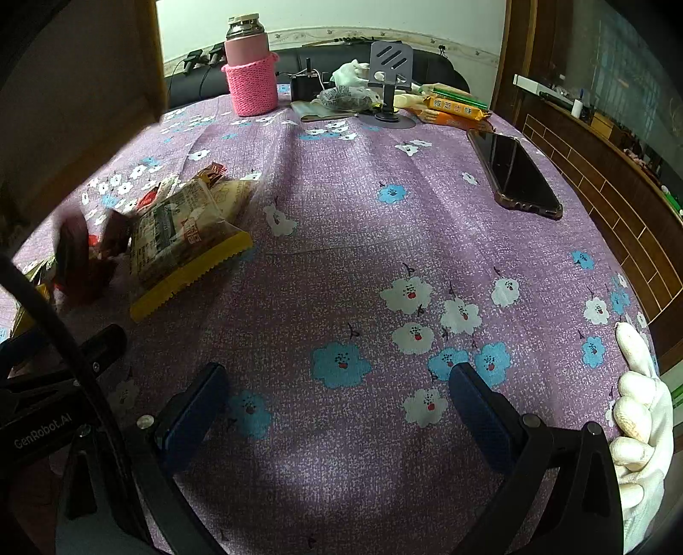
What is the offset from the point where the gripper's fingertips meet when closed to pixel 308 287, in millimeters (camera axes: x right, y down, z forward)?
(-17, -37, 9)

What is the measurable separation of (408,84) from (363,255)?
0.912 feet

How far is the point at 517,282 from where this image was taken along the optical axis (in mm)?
136

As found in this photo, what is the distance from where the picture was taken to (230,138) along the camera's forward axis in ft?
0.87

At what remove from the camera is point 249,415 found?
0.326 feet

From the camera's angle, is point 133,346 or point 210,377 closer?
point 210,377

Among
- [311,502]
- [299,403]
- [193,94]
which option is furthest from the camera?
[193,94]

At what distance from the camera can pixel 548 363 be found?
10.5 cm

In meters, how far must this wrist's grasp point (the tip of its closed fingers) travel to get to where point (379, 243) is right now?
0.07

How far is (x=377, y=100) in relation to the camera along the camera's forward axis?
0.31 meters

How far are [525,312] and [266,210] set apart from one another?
0.18m

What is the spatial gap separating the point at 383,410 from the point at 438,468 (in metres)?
0.04

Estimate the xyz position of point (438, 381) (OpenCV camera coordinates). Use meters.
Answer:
(0.045, 0.042, 0.107)

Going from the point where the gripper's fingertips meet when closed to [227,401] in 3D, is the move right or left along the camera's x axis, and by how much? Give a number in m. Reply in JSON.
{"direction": "left", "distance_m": 0.051}

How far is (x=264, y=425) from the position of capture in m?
0.10

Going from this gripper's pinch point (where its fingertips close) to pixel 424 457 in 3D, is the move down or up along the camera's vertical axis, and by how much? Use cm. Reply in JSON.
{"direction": "down", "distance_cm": 3.2}

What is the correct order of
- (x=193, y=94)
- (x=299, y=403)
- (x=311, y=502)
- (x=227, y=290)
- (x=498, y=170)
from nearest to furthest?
1. (x=311, y=502)
2. (x=299, y=403)
3. (x=227, y=290)
4. (x=498, y=170)
5. (x=193, y=94)

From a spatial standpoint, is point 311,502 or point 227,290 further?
point 227,290

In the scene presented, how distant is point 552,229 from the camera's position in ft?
0.56

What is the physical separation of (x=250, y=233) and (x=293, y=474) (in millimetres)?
140

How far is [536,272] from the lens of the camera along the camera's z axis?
142 mm

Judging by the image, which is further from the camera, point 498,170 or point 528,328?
point 498,170

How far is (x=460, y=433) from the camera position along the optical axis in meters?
0.09

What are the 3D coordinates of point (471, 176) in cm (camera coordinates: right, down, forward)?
(12.5, -10.5, 20.8)

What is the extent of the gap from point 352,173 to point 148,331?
18.9cm

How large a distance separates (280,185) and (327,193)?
38 millimetres

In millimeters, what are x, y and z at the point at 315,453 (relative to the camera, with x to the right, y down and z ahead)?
(-9, 66, 90)
